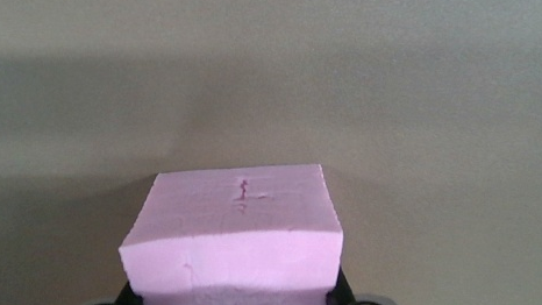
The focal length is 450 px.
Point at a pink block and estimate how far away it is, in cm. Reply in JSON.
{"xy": [229, 252], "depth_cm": 12.1}
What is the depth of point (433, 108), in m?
0.174
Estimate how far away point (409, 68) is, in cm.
17.0
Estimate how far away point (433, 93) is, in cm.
17.2
